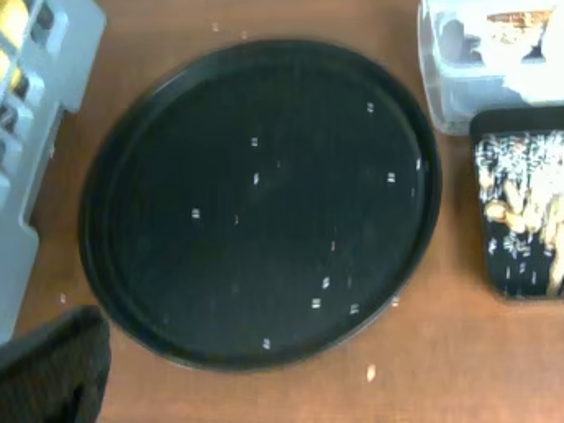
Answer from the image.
- Test item: indicate whether the black rectangular tray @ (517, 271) is located left or right of the gripper. Reply in plain English.
- Confirmed: right.
- Please estimate how far the black rectangular tray lies ahead of the gripper tips along its pointing axis. Reply in plain English.
- 12.2 inches ahead.
